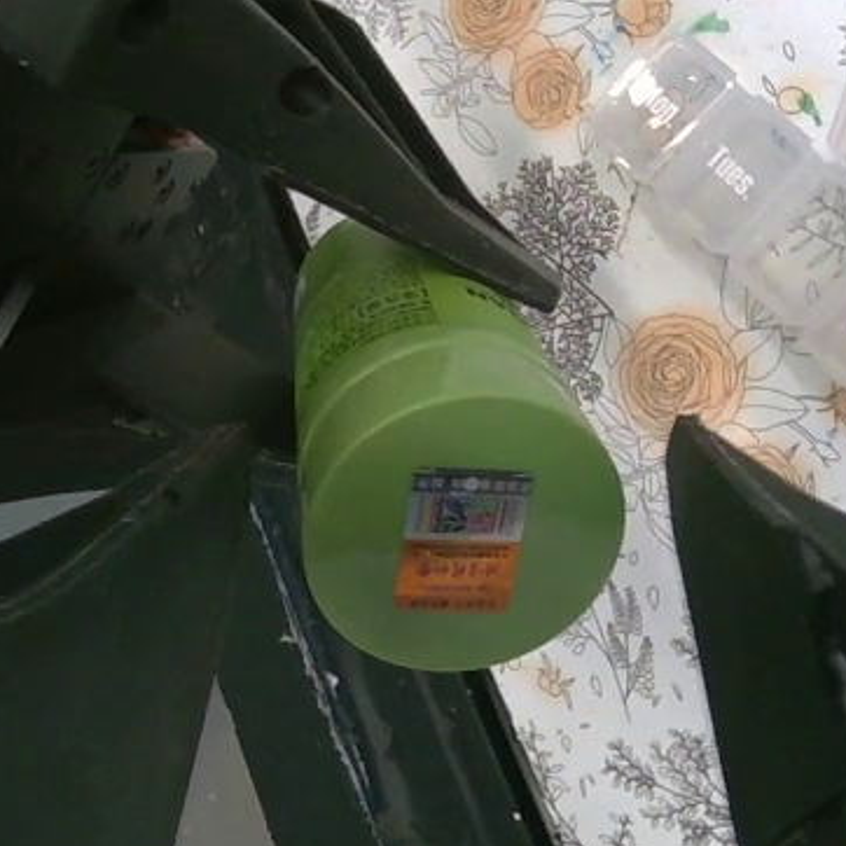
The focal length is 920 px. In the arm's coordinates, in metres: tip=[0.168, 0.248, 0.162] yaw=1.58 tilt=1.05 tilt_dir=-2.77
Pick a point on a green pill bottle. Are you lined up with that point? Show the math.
Green pill bottle: at (459, 480)
Spot straight below the gripper: (459, 443)
Offset right in the image: about 0.008 m
Offset up in the image: about -0.004 m
Image right, in the arm's axes = (cos(yaw), sin(yaw)) = (cos(1.58), sin(1.58)) = (-0.009, 1.000)
Image up, in the arm's axes = (-sin(yaw), cos(yaw)) = (-1.000, -0.009)
Move = offset right * image right + offset up * image up = 0.008 * (-0.009, 1.000) + (-0.004) * (-1.000, -0.009) = (0.004, 0.008) m
Target = tip + move = (0.168, 0.248) + (0.004, 0.008) = (0.172, 0.256) m
Distance to move = sqrt(0.004^2 + 0.008^2) = 0.009 m
Lined up (within 0.02 m)? 0.009 < 0.02, so yes
